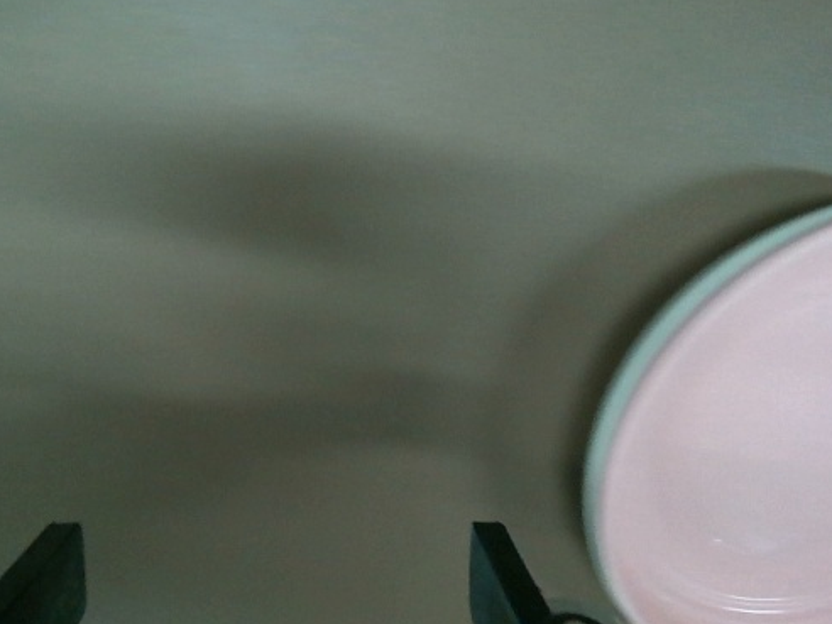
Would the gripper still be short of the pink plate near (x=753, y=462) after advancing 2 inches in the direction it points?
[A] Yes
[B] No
A

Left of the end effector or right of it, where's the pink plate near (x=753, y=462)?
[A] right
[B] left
A

